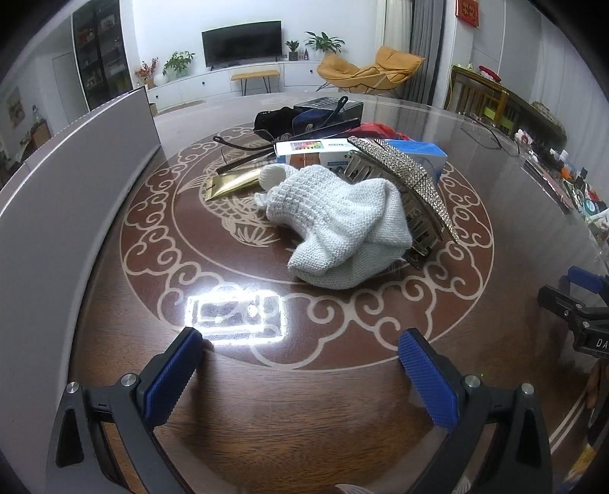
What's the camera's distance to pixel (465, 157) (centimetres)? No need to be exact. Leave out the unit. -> 25
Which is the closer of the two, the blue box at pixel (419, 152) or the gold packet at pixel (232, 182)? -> blue box
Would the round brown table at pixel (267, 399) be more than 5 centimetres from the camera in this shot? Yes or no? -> yes
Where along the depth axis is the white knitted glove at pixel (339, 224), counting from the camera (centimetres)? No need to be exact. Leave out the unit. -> 11
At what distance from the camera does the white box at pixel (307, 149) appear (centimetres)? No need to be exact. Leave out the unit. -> 15
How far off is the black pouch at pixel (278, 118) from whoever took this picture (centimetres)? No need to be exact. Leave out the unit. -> 19
